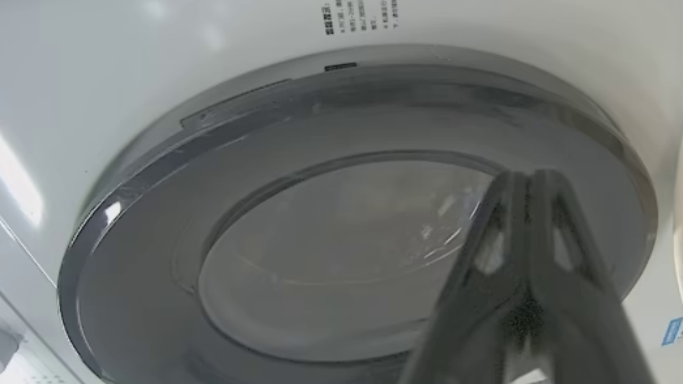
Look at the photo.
The shallow notch at (x=246, y=99) and pixel (x=75, y=337): which of them is farther from the lens?
A. the shallow notch at (x=246, y=99) B. pixel (x=75, y=337)
B
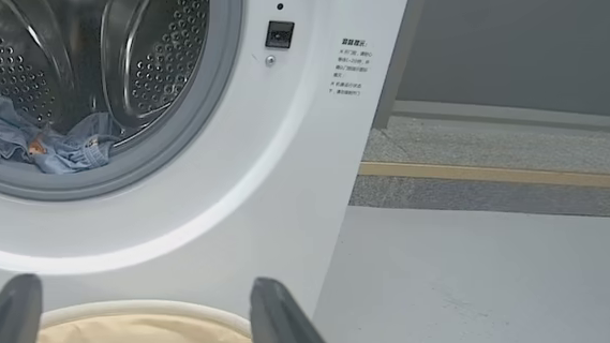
Pixel (x=566, y=118) and the clothes at (x=32, y=143): which of them is farther from the lens?
A. the clothes at (x=32, y=143) B. pixel (x=566, y=118)
B
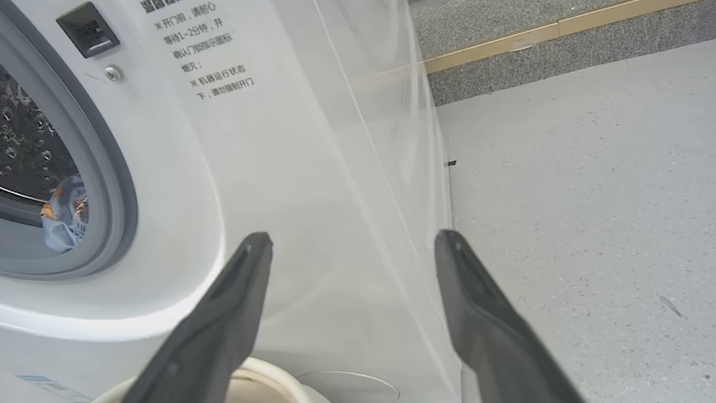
The raised kerb at (x=571, y=2) and pixel (x=434, y=3): which of them is farther from the lens?
A. the raised kerb at (x=571, y=2) B. pixel (x=434, y=3)
B
